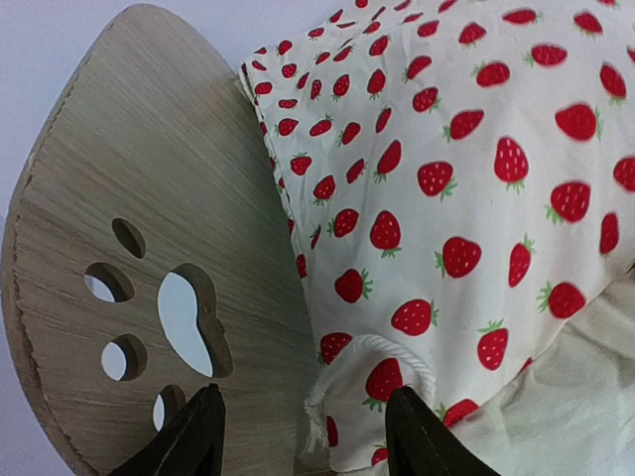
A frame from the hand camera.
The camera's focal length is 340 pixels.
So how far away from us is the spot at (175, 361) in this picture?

About 0.115 metres from the camera.

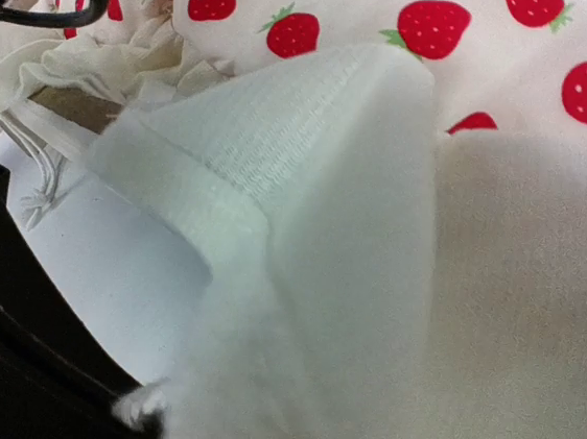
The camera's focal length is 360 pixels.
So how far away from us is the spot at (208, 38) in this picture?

About 0.109 metres from the camera.

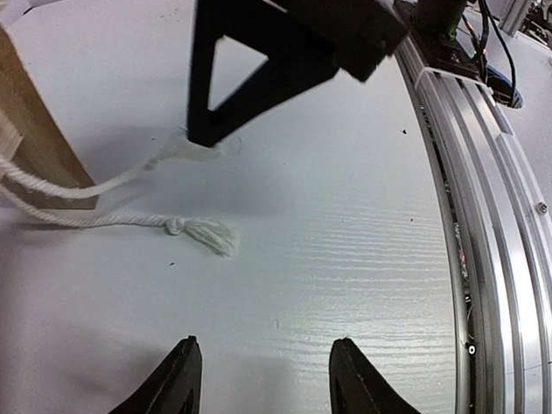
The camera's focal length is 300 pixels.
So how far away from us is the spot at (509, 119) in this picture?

About 0.242 metres from the camera.

